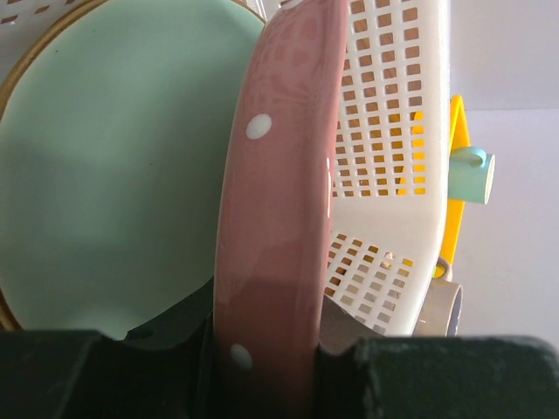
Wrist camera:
(1) Starting from the middle of the photo, should the arm slide left or right to avoid the plastic bin near (389, 131)? Format: JSON
Solution: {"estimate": "left"}
(2) Someone sees this photo directly on a screen. Which half, right or left, should they look at to find the part of the plastic bin near (389, 131)? Format: JSON
Solution: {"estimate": "right"}
